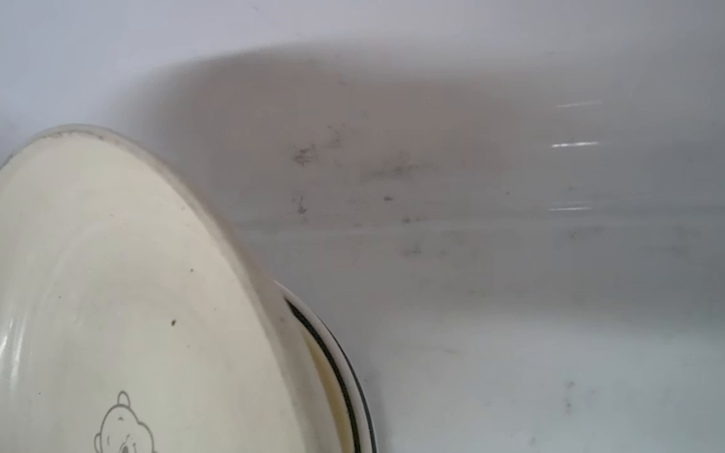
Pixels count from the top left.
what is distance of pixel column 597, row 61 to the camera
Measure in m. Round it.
0.15 m.
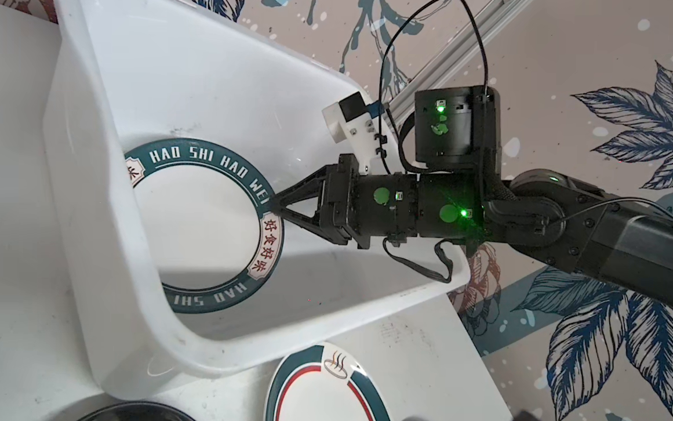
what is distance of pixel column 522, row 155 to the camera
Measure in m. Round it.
0.75 m.
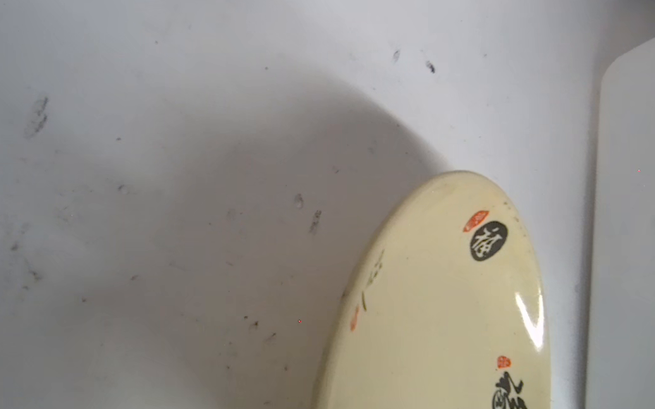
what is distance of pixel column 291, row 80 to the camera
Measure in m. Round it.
0.17 m.
